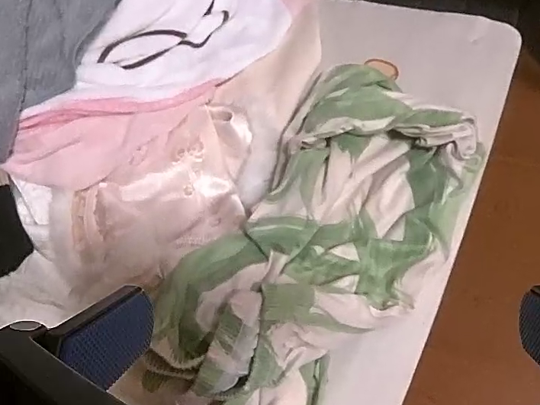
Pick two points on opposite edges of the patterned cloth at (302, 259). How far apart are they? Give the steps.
Physical size ~ 12.6 cm
Opposite edges: (249, 219), (385, 323)
Apparent size = sqrt((385 - 249)**2 + (323 - 219)**2) = 171 px
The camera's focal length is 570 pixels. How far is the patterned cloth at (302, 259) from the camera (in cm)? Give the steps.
Depth = focal length * physical size / apparent size = 570 * 12.6 / 171 = 42.0 cm
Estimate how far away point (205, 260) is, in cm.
41.1
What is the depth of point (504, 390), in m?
0.834
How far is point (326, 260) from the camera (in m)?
0.421
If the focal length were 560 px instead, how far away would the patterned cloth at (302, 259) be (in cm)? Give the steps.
Depth = focal length * physical size / apparent size = 560 * 12.6 / 171 = 41.3 cm
